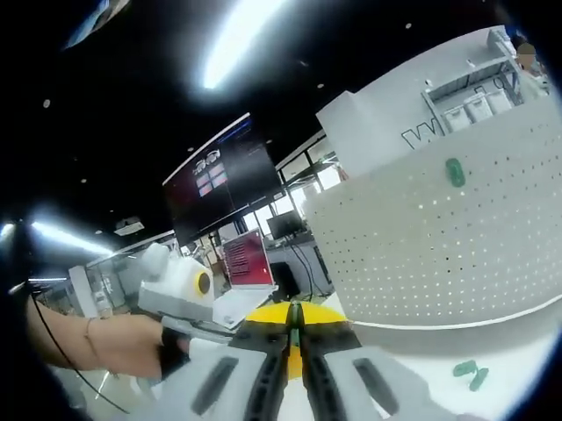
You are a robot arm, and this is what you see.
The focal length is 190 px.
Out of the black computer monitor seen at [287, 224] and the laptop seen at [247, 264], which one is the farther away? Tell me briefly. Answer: The farther one is the black computer monitor.
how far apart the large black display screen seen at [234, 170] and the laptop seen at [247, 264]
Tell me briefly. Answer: They're about 40.2 cm apart.
